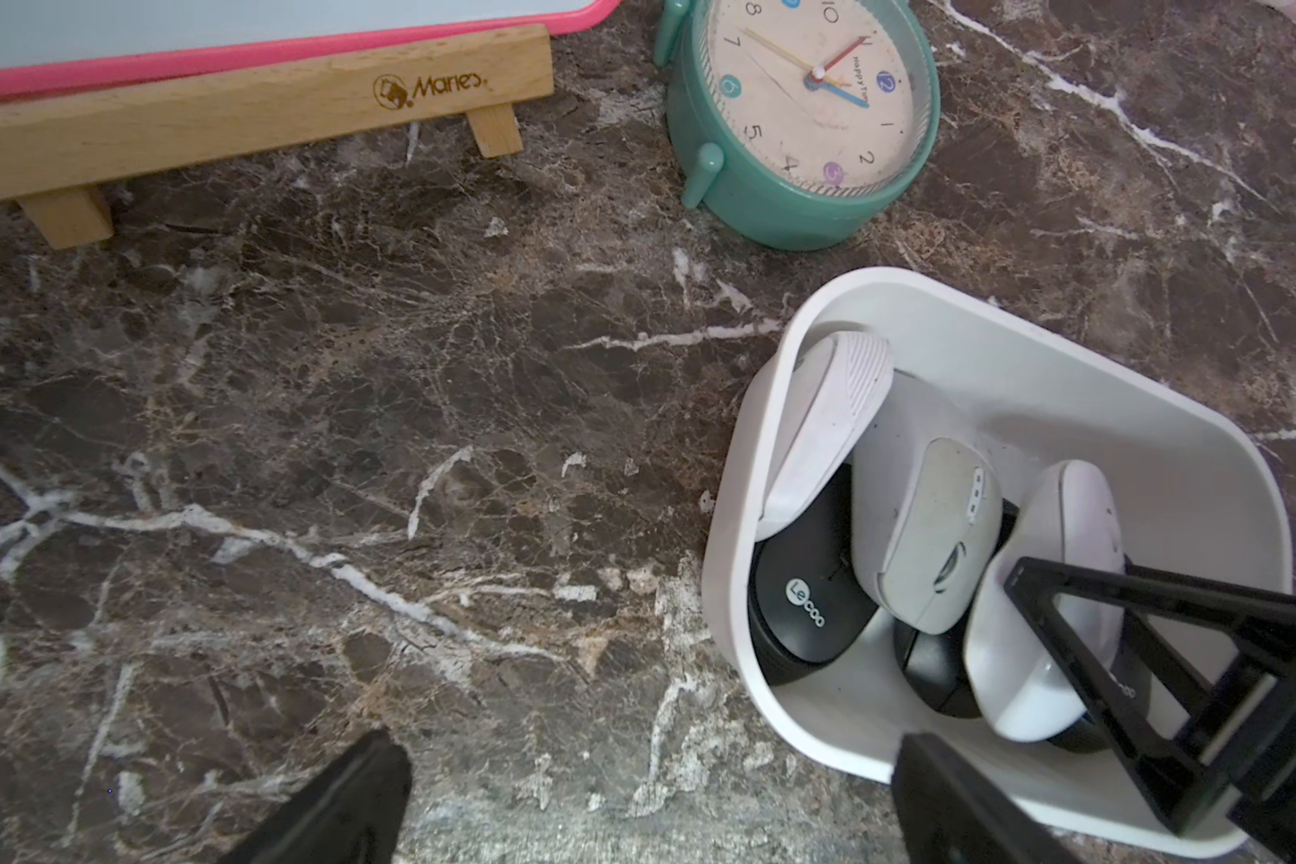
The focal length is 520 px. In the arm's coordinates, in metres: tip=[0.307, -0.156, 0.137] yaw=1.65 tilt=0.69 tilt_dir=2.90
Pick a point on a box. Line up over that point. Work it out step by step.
Box: pixel (736, 500)
Going straight down, the gripper lands at: (574, 654)
Error right in the image ≈ 0.048 m
Error up in the image ≈ 0.054 m
Image right, in the arm's axes = (cos(yaw), sin(yaw)) = (cos(1.65), sin(1.65)) = (-0.079, 0.997)
Image up, in the arm's axes = (-sin(yaw), cos(yaw)) = (-0.997, -0.079)
Move = error right × image right + error up × image up = 0.048 × (-0.079, 0.997) + 0.054 × (-0.997, -0.079) = (-0.058, 0.044) m
Goal = tip + move = (0.307, -0.156) + (-0.058, 0.044) = (0.249, -0.112) m
Distance to move = √((-0.058)² + 0.044²) = 0.073 m
Lined up before the move (within 0.02 m)? 0.073 ≥ 0.02, so no
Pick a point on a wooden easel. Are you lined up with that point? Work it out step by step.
Wooden easel: pixel (229, 104)
Going straight down, the gripper lands at: (574, 654)
Error right in the image ≈ -0.113 m
Error up in the image ≈ 0.160 m
Image right, in the arm's axes = (cos(yaw), sin(yaw)) = (cos(1.65), sin(1.65)) = (-0.079, 0.997)
Image up, in the arm's axes = (-sin(yaw), cos(yaw)) = (-0.997, -0.079)
Move = error right × image right + error up × image up = -0.113 × (-0.079, 0.997) + 0.160 × (-0.997, -0.079) = (-0.151, -0.125) m
Goal = tip + move = (0.307, -0.156) + (-0.151, -0.125) = (0.156, -0.281) m
Distance to move = √((-0.151)² + (-0.125)²) = 0.196 m
Lined up (within 0.02 m)? 0.196 ≥ 0.02, so no
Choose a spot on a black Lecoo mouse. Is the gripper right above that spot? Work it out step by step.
Black Lecoo mouse: pixel (800, 603)
Going straight down, the gripper lands at: (574, 654)
Error right in the image ≈ 0.083 m
Error up in the image ≈ 0.020 m
Image right, in the arm's axes = (cos(yaw), sin(yaw)) = (cos(1.65), sin(1.65)) = (-0.079, 0.997)
Image up, in the arm's axes = (-sin(yaw), cos(yaw)) = (-0.997, -0.079)
Move = error right × image right + error up × image up = 0.083 × (-0.079, 0.997) + 0.020 × (-0.997, -0.079) = (-0.026, 0.081) m
Goal = tip + move = (0.307, -0.156) + (-0.026, 0.081) = (0.281, -0.075) m
Distance to move = √((-0.026)² + 0.081²) = 0.085 m
Lined up (within 0.02 m)? 0.085 ≥ 0.02, so no
